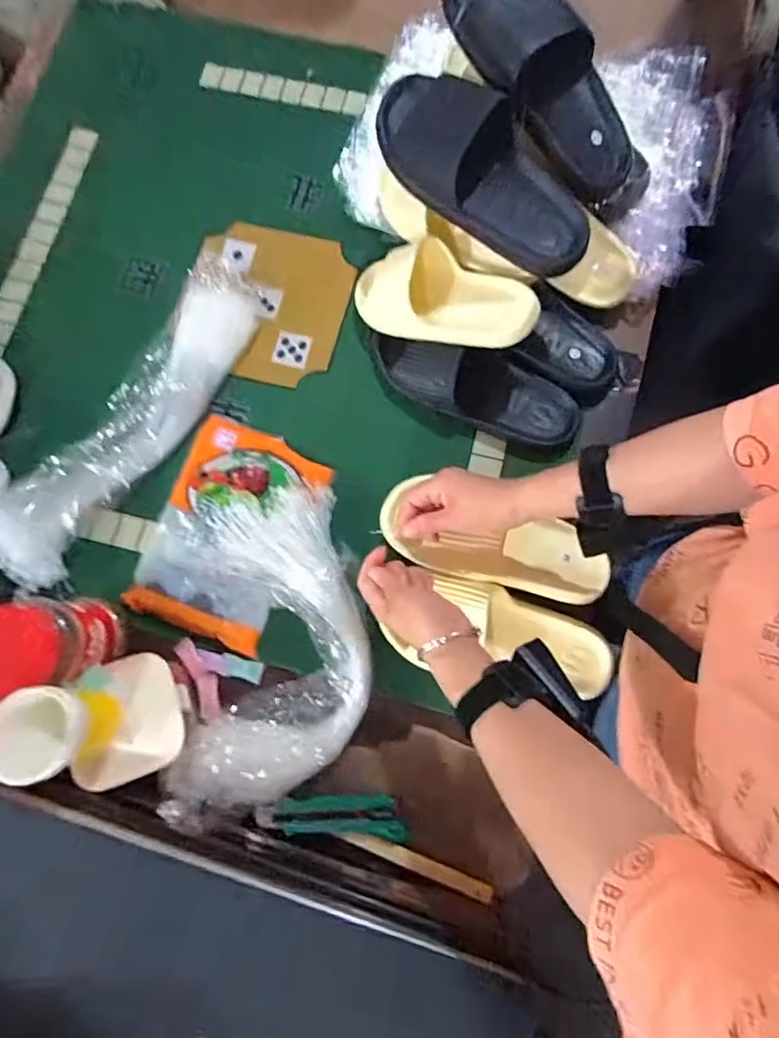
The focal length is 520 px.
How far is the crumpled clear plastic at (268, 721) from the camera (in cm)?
56.2
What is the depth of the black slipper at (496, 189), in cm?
53.8
